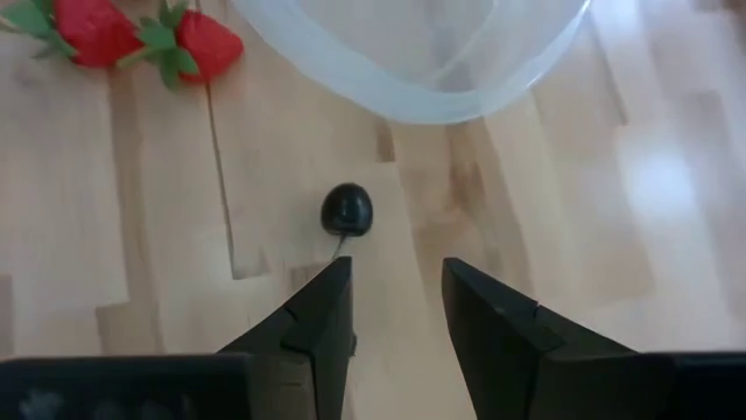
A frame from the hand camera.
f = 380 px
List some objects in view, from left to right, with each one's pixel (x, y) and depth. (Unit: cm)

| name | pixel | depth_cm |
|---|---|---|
| red strawberry | [91, 33] | 15.7 |
| red strawberry | [187, 46] | 15.8 |
| translucent plastic bowl | [412, 61] | 20.3 |

